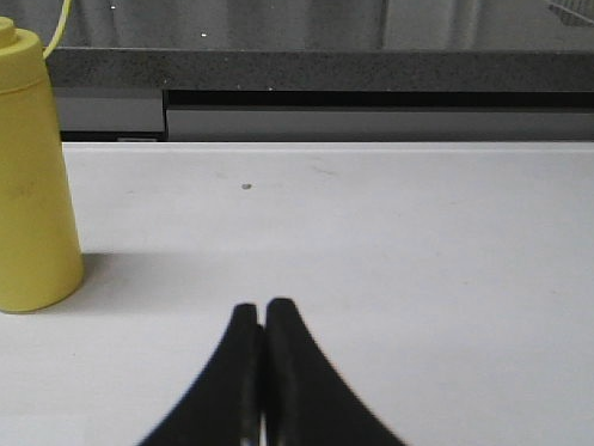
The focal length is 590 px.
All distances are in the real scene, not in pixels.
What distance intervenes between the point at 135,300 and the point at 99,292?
0.026m

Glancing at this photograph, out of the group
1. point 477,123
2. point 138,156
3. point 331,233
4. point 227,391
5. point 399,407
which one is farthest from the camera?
point 477,123

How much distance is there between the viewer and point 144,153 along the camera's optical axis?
0.558m

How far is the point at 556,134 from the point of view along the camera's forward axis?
616mm

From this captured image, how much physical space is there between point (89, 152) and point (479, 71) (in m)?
0.377

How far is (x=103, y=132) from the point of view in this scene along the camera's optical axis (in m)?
0.582

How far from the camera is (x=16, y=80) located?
10.83 inches

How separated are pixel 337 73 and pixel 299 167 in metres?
0.095

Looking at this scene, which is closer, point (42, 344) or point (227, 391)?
point (227, 391)

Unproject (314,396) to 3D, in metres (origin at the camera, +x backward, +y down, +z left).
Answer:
(-0.081, 0.023, -0.002)

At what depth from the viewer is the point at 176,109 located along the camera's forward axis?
0.577m

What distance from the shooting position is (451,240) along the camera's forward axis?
45.1 centimetres

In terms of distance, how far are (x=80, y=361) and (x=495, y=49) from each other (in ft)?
1.466

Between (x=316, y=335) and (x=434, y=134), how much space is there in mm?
321

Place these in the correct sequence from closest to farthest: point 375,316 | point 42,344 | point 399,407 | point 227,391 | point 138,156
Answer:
1. point 227,391
2. point 399,407
3. point 42,344
4. point 375,316
5. point 138,156

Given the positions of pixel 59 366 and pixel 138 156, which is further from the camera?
pixel 138 156

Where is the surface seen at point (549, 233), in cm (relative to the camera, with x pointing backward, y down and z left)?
(-46.6, 0.8, -19.2)

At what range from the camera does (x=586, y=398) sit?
0.329 metres

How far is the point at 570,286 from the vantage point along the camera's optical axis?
1.352 feet

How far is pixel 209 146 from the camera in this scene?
0.575 metres

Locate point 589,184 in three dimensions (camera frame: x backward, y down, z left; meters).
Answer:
(-0.535, -0.034, -0.256)

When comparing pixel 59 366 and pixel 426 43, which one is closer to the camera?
pixel 59 366
